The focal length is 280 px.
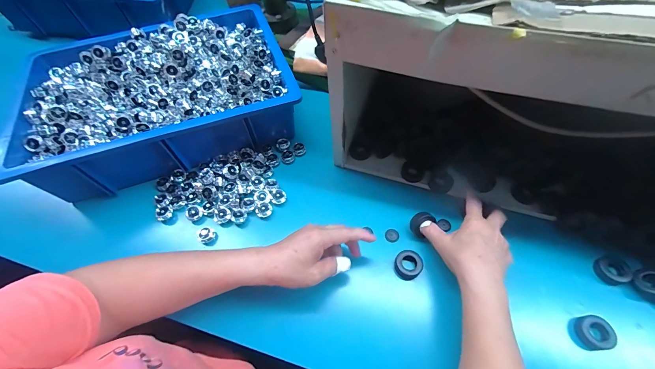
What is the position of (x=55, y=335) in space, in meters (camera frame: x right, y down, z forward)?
(-0.244, 0.135, 0.254)

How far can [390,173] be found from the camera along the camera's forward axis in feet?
1.619

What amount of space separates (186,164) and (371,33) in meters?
0.392

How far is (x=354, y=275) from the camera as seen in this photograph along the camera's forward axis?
42.0 centimetres

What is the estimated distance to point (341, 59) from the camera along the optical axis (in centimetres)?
32.6

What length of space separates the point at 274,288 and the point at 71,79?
58.3cm

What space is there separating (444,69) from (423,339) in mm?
331

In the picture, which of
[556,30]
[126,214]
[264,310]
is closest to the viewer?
[556,30]

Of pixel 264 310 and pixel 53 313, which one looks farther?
pixel 264 310

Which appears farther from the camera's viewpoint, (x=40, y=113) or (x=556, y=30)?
(x=40, y=113)

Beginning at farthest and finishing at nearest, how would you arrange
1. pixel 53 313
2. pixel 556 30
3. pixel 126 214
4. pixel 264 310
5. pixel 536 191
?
pixel 126 214 > pixel 536 191 > pixel 264 310 > pixel 53 313 > pixel 556 30

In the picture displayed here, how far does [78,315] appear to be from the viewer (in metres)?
0.277

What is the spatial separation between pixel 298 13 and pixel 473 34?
550 millimetres

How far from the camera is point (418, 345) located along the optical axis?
14.48 inches

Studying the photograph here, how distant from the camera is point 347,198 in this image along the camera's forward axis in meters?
0.488

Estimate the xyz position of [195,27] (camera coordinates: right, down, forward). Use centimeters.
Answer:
(-27.2, -32.3, 58.1)

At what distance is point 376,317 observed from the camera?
1.297 feet

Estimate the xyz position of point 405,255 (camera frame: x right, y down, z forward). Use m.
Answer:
(0.114, 0.103, 0.411)

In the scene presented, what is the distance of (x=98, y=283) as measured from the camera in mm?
318

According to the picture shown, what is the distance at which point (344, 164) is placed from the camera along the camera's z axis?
0.506 metres

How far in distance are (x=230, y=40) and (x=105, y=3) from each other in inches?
16.78

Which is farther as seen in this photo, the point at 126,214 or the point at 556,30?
the point at 126,214

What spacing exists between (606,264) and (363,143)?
40.0cm
